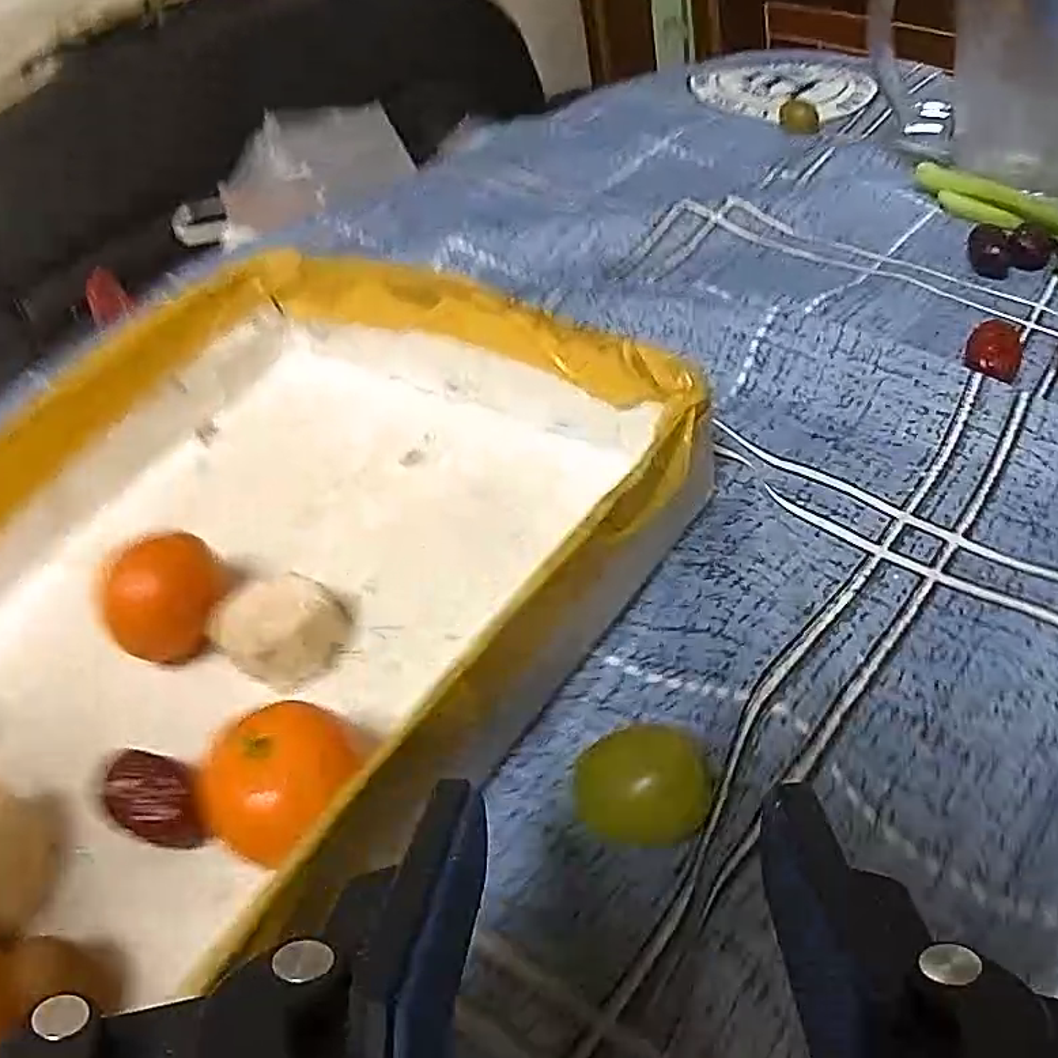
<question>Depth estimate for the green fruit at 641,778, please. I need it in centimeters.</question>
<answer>Approximately 15.0 cm.</answer>
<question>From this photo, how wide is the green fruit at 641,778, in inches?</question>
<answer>Approximately 1.0 in.</answer>
